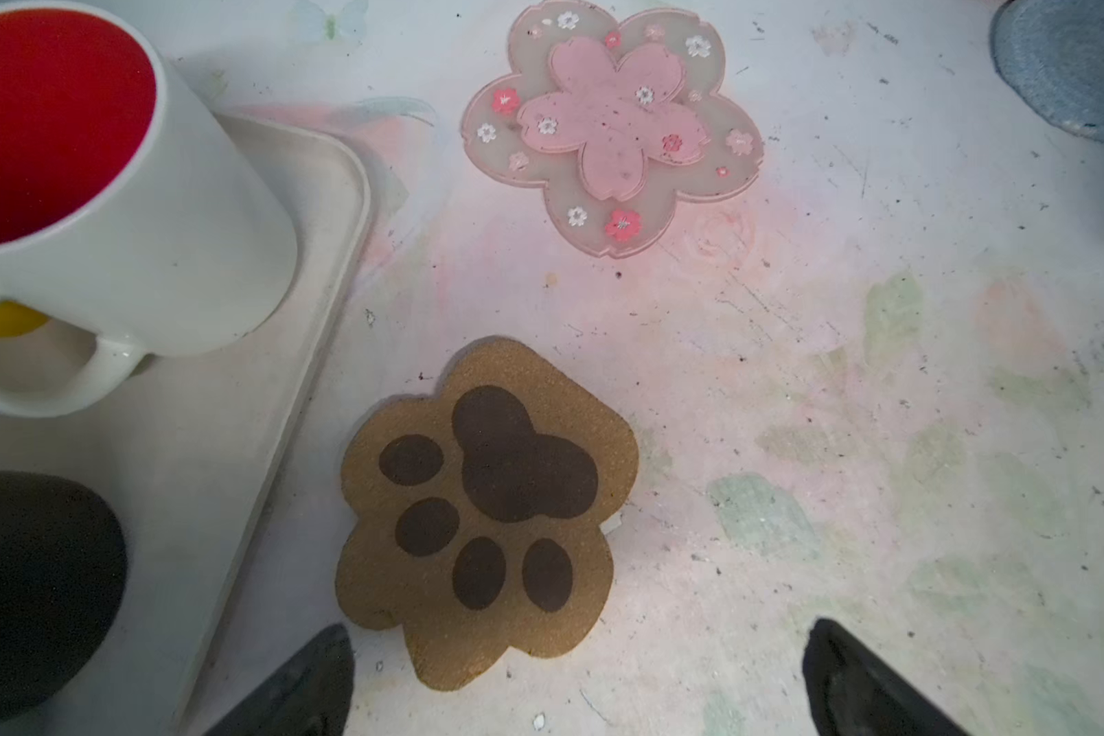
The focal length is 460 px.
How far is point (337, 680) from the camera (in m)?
0.087
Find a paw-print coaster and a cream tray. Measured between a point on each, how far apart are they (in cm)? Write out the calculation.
Paw-print coaster: pixel (489, 517), depth ≈ 18.8 cm
Cream tray: pixel (221, 438), depth ≈ 18.8 cm
Offset across the image ≈ 11.3 cm
Depth offset = 18.8 − 18.8 = 0.0 cm
Distance = √(offset across the image² + depth offset²) = √(11.3² + 0.0²) = 11.3 cm
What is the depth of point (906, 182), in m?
0.244
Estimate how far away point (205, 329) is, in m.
0.178
